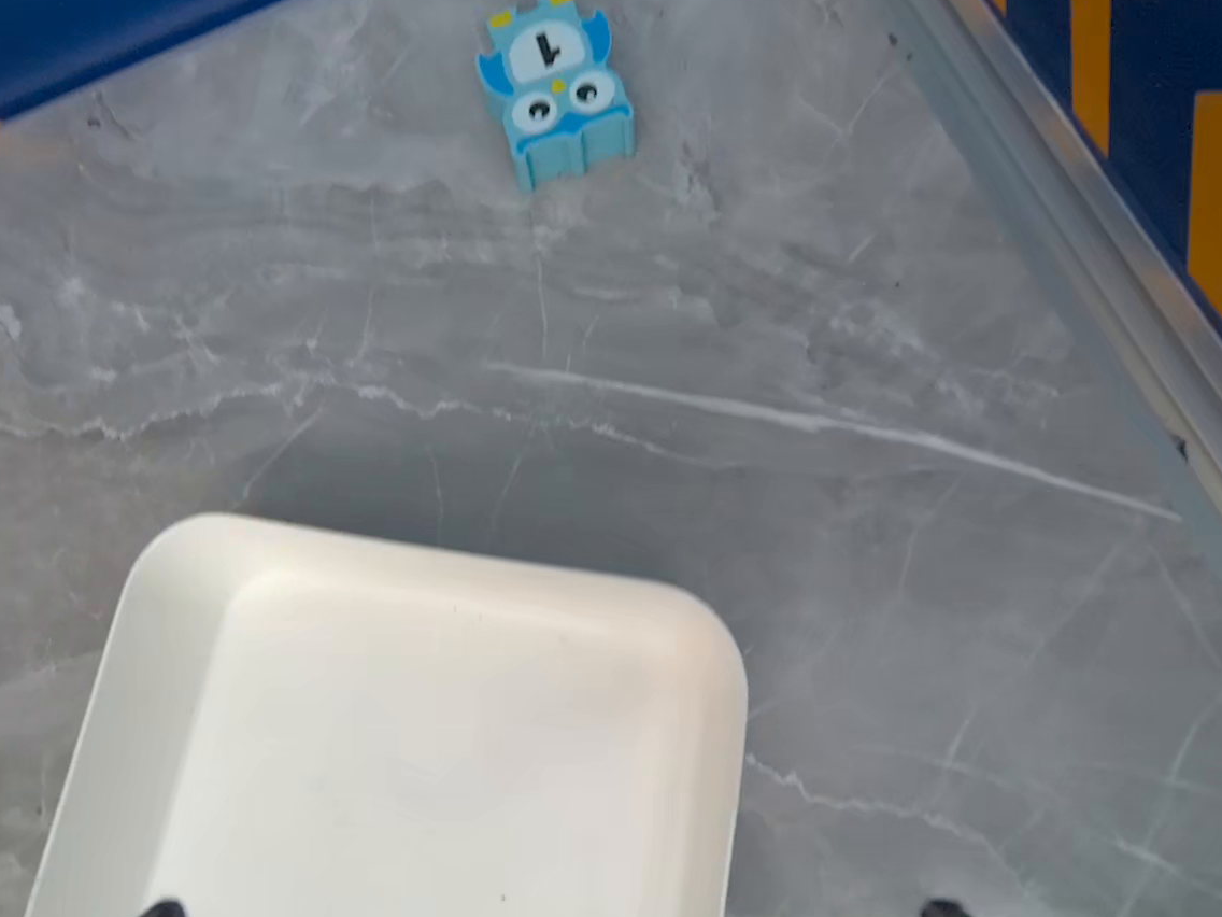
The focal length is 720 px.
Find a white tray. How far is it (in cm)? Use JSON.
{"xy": [412, 756], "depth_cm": 23.8}
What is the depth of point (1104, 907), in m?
0.202
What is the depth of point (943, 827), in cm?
21.1
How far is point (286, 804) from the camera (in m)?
0.239
